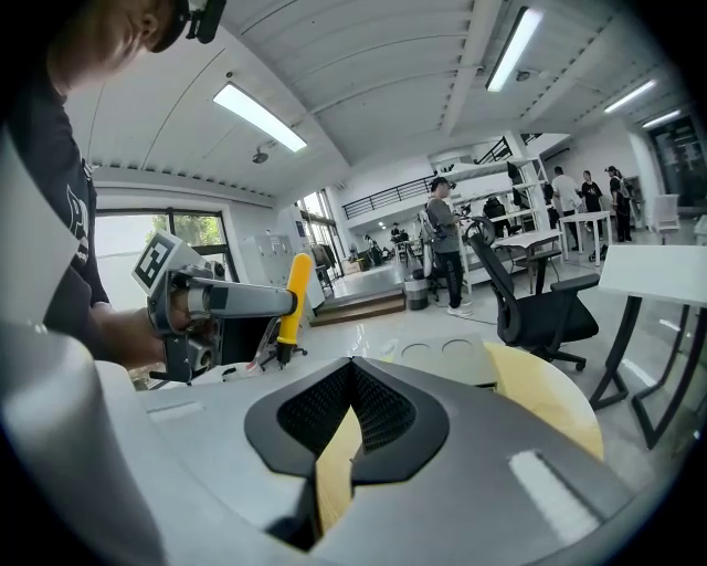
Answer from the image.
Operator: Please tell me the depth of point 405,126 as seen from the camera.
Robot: 216 centimeters.
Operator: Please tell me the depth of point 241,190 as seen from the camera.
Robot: 253 centimeters.
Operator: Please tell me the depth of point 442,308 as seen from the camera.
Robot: 217 centimeters.
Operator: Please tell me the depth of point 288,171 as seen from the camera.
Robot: 265 centimeters.
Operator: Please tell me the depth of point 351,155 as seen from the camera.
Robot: 272 centimeters.
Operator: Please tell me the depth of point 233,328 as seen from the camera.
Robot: 16 centimeters.
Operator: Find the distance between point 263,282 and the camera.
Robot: 237 centimeters.
